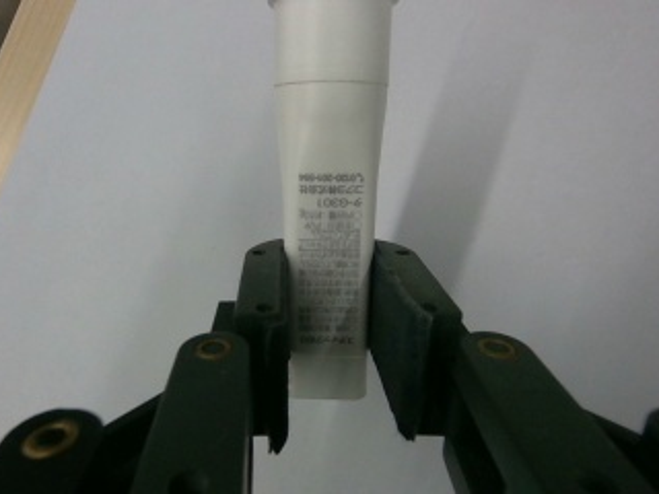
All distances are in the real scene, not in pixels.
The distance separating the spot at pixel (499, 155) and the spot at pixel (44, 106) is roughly 237 millimeters.
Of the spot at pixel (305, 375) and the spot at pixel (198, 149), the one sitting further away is the spot at pixel (198, 149).
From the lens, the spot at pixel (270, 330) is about 72 millimeters away.
